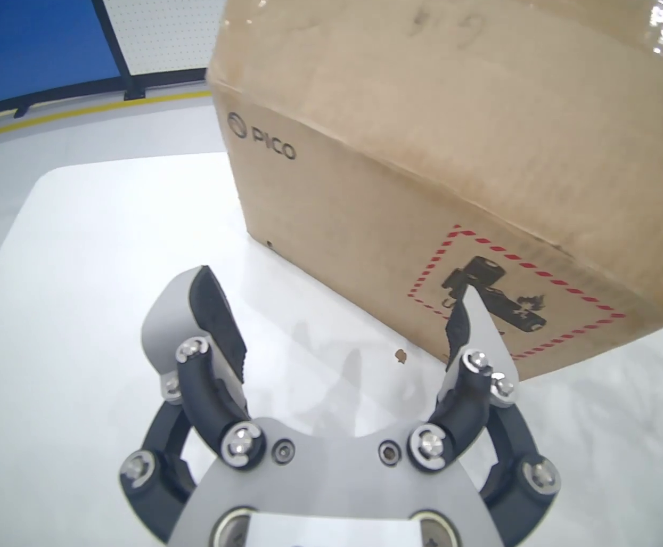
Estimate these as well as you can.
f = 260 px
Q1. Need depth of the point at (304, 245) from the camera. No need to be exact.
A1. Approx. 24 cm.

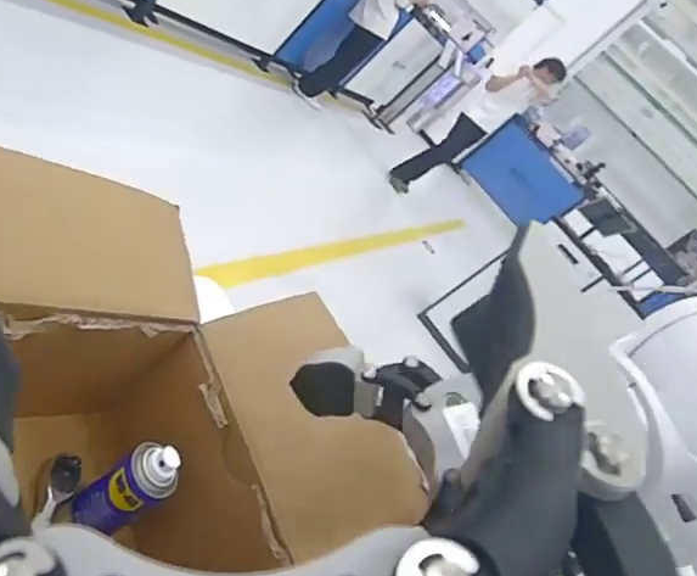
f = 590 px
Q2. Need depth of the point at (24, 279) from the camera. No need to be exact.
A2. Approx. 37 cm.

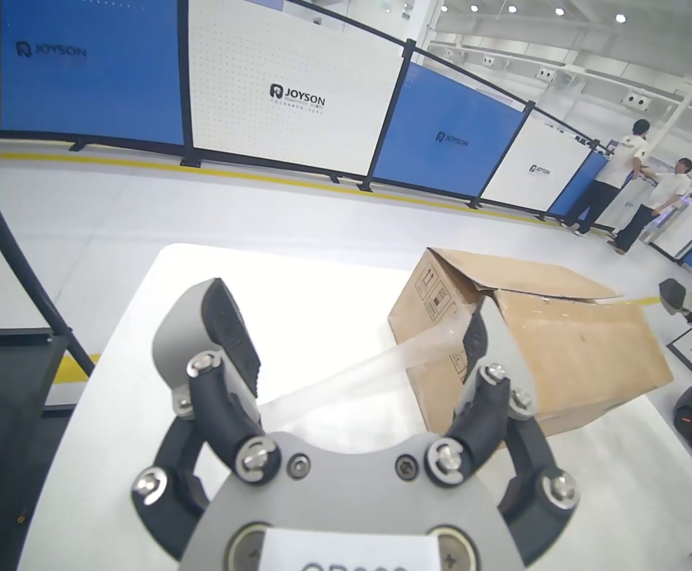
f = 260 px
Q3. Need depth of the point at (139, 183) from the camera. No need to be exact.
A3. Approx. 161 cm.

